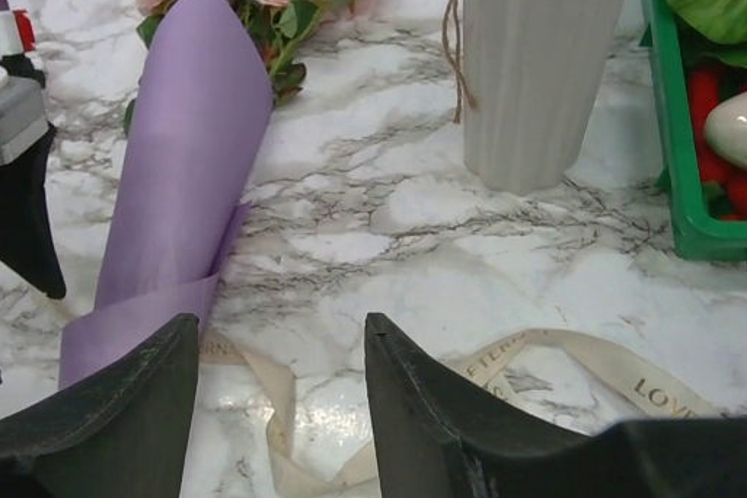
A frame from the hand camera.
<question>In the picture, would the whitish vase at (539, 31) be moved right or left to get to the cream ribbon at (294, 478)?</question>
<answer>Left.</answer>
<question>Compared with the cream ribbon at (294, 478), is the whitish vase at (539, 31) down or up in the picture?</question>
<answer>Up.</answer>
